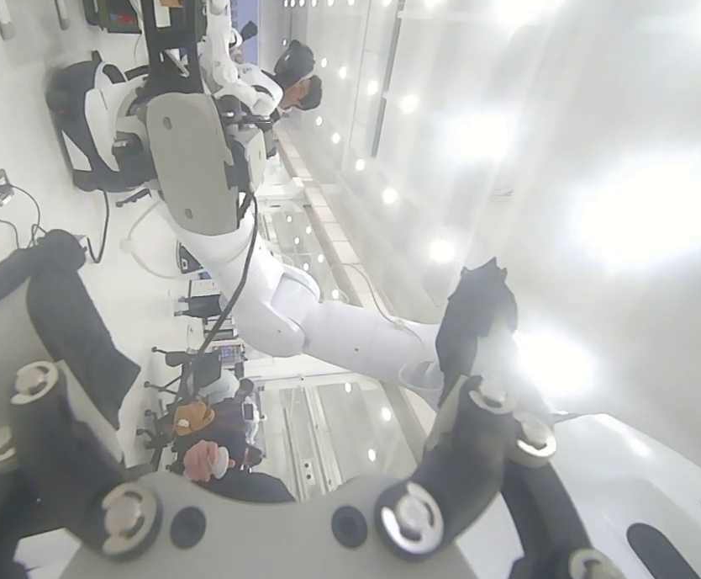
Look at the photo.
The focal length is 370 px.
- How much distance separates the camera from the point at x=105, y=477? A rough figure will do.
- 6 cm, roughly.
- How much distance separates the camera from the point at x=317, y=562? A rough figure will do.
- 6 cm, roughly.
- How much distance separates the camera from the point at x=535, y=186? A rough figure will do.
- 477 cm, roughly.
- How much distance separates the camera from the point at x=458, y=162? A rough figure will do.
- 546 cm, roughly.
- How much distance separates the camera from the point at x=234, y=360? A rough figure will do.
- 485 cm, roughly.
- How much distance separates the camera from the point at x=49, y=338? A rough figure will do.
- 8 cm, roughly.
